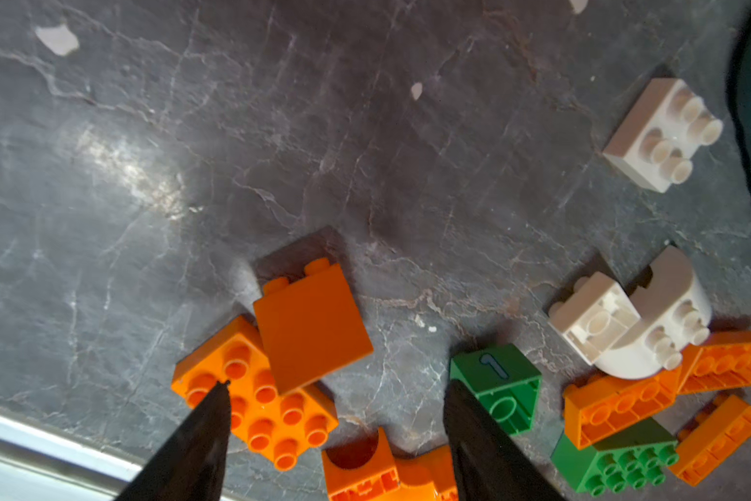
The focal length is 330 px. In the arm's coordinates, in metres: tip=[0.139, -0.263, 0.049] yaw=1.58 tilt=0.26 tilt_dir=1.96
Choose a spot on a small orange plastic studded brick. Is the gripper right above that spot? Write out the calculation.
Small orange plastic studded brick: at (284, 424)
Going straight down, the gripper lands at: (331, 373)
Offset right in the image ≈ -0.015 m
Offset up in the image ≈ -0.038 m
Image right, in the arm's axes = (cos(yaw), sin(yaw)) = (cos(1.58), sin(1.58)) = (-0.009, 1.000)
Image up, in the arm's axes = (-sin(yaw), cos(yaw)) = (-1.000, -0.009)
Move = offset right * image right + offset up * image up = -0.015 * (-0.009, 1.000) + (-0.038) * (-1.000, -0.009) = (0.038, -0.015) m
Goal = tip + move = (0.139, -0.263) + (0.038, -0.015) = (0.177, -0.278) m
Length of the move = sqrt(0.038^2 + (-0.015)^2) = 0.041 m
Lined up (within 0.02 m)? 0.041 >= 0.02, so no
